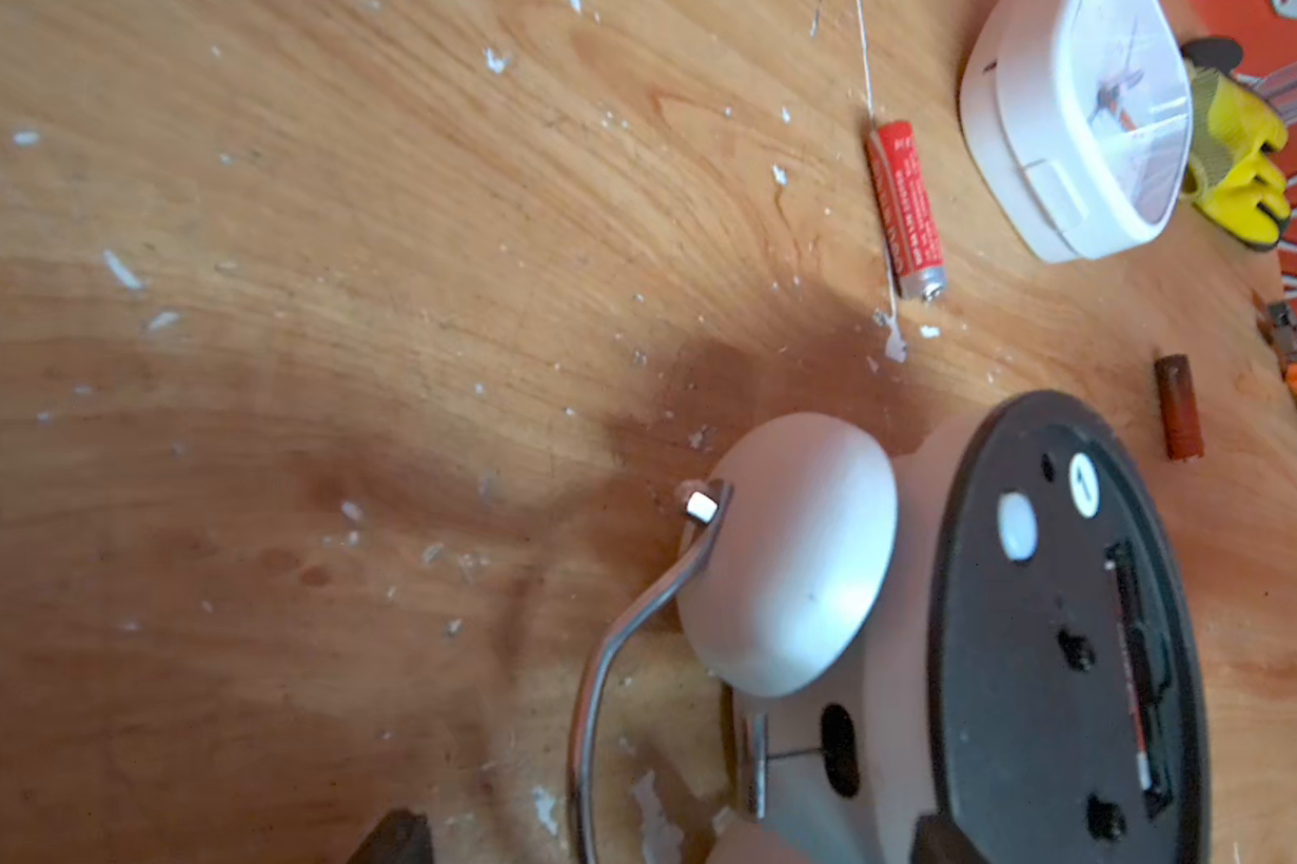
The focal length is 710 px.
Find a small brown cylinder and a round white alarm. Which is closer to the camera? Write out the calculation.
Small brown cylinder: pixel (1173, 371), depth ~ 34.7 cm
Round white alarm: pixel (1074, 94), depth ~ 23.1 cm
Depths: 23.1 < 34.7
Answer: round white alarm
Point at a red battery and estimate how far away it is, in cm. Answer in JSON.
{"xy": [891, 142], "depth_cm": 20.9}
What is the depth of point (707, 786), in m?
0.143
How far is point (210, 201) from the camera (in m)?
0.103
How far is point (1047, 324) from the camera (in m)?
0.282
